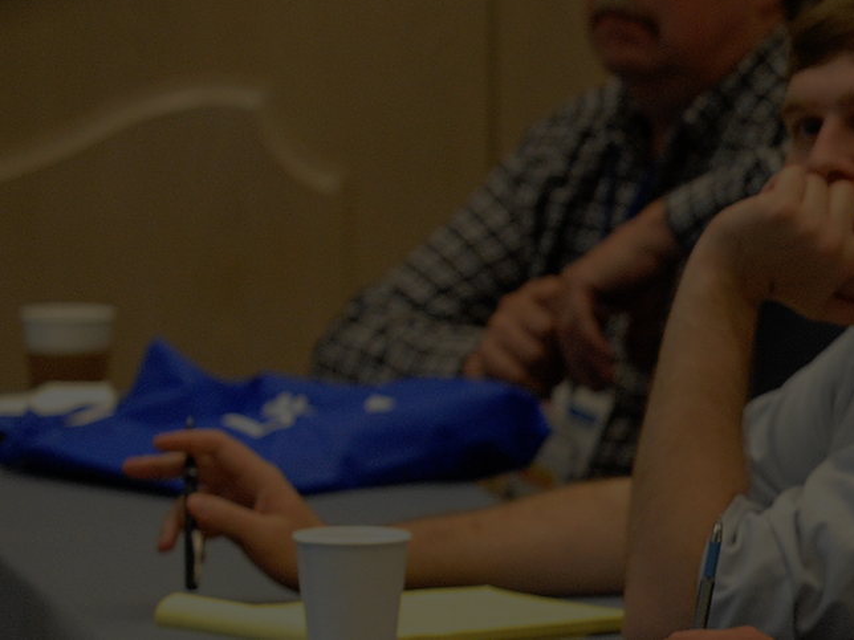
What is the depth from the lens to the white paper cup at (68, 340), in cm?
633.8
